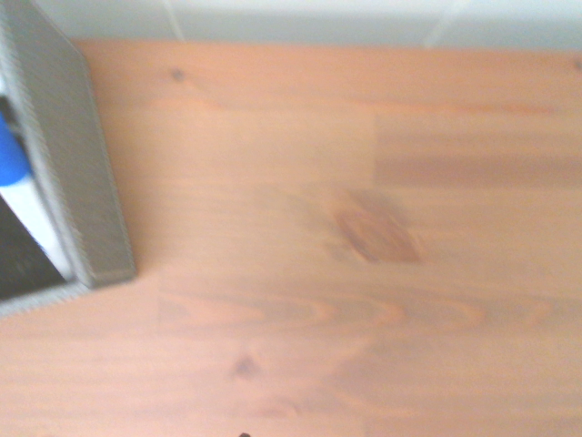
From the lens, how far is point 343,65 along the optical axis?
1.035 feet

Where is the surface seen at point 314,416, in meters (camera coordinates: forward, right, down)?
(0.312, 0.012, 0.114)

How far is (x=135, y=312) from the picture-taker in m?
0.309

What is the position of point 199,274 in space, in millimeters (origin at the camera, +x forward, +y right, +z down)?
(310, -52, 34)

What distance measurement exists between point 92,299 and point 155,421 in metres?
0.077

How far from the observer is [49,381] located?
308mm

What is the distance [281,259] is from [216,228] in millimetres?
40

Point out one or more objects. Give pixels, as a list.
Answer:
- marker (23, 188)

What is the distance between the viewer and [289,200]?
0.312 metres

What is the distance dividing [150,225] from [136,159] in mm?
38

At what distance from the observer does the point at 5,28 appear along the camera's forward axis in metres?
0.232

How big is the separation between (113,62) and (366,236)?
174 millimetres

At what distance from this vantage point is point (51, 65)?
0.874 ft

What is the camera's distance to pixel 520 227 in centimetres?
31.6

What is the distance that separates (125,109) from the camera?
312 millimetres
